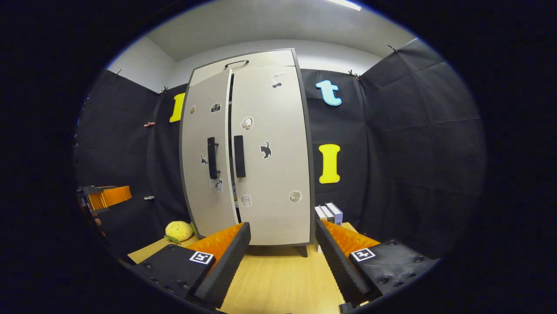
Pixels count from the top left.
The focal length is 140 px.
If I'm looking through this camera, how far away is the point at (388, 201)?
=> I'd estimate 68.9 centimetres.
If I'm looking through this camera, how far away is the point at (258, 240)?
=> I'd estimate 44.1 centimetres.
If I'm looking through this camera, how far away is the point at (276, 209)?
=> I'd estimate 43.7 centimetres.
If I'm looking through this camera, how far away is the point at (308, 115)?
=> I'd estimate 44.8 centimetres.
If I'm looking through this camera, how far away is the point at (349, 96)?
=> I'd estimate 92.5 centimetres.
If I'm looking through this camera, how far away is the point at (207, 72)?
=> I'd estimate 46.5 centimetres.
